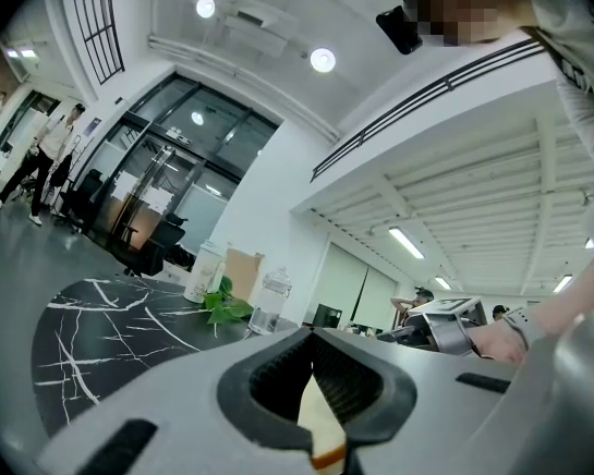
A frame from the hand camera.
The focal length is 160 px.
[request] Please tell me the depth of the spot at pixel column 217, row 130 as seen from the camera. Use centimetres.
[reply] 329.3 centimetres.
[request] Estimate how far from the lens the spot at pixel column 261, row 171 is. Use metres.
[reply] 3.343 metres.
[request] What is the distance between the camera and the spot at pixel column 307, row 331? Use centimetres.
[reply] 9.5 centimetres.
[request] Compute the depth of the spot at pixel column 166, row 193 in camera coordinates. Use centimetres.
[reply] 275.8 centimetres.
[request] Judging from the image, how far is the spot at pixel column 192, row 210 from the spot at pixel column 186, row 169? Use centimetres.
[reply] 90.8 centimetres.
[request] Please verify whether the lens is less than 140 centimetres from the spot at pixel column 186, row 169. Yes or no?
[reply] No.
